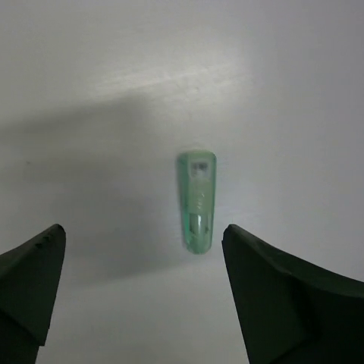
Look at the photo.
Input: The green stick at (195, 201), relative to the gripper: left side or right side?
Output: Right
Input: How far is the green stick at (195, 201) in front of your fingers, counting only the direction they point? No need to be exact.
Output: Approx. 68 millimetres
